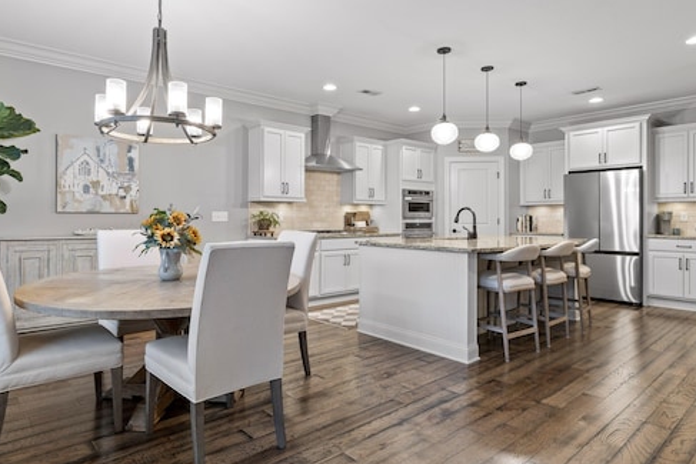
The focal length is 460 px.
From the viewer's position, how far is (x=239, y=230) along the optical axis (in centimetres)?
548

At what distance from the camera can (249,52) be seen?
404 centimetres

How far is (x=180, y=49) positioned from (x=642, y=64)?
442cm

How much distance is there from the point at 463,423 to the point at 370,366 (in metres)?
0.98

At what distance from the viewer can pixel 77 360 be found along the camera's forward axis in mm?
2079

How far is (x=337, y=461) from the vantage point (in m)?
2.09

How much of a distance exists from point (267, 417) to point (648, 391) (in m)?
2.35

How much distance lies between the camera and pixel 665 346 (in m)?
4.08

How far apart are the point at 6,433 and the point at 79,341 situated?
23.9 inches

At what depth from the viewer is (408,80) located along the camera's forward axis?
5.02 m

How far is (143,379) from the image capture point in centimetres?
270

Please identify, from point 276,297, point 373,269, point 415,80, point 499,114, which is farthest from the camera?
point 499,114

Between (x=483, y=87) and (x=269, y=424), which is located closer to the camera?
(x=269, y=424)

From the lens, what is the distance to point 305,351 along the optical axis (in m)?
3.12

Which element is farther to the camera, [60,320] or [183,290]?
[60,320]

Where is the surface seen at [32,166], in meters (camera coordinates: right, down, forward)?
(-2.84, -0.59, 3.92)

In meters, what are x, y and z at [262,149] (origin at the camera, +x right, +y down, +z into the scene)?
(-1.03, -0.99, 5.34)

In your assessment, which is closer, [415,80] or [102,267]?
[102,267]

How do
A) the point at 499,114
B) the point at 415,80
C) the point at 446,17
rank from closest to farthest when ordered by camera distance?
the point at 446,17, the point at 415,80, the point at 499,114

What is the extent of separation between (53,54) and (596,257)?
6580 mm

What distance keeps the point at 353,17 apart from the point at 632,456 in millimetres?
3136

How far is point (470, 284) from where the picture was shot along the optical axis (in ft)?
11.6

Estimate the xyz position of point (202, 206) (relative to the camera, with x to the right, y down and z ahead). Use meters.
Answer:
(-1.67, -0.30, 5.11)
